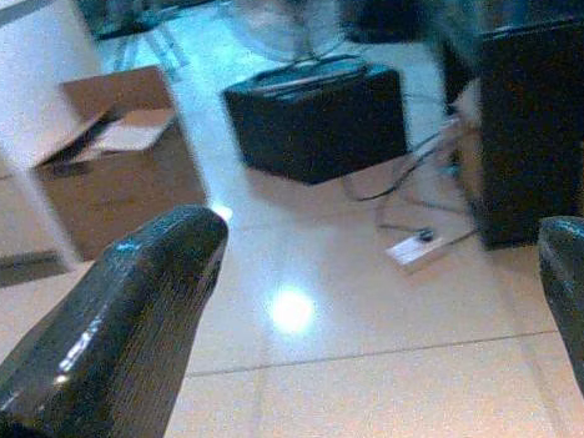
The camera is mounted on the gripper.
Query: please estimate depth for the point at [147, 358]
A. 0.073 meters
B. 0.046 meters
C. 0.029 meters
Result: A. 0.073 meters
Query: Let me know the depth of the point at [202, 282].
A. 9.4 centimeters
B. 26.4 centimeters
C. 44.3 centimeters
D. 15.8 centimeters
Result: A. 9.4 centimeters
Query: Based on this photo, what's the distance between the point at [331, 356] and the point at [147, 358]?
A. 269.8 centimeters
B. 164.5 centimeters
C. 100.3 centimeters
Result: C. 100.3 centimeters
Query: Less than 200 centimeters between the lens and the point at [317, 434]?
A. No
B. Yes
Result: B. Yes
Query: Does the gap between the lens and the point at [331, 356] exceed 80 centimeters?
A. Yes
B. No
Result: A. Yes
